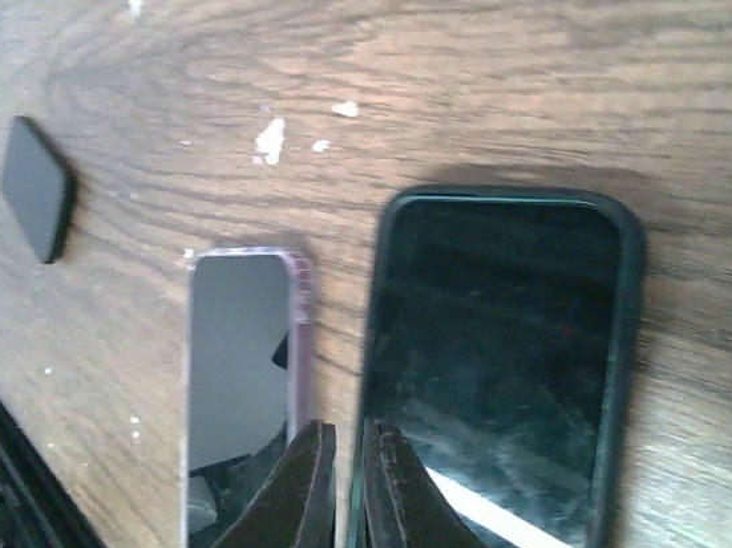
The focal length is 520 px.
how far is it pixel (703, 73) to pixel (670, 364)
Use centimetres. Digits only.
6.7
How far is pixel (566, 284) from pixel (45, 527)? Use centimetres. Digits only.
42.6
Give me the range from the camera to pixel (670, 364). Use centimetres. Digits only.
12.4
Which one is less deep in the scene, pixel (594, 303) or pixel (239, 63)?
pixel (594, 303)
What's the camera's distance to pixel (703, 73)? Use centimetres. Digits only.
12.0
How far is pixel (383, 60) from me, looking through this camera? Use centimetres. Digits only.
17.8
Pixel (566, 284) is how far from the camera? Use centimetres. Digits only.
12.8
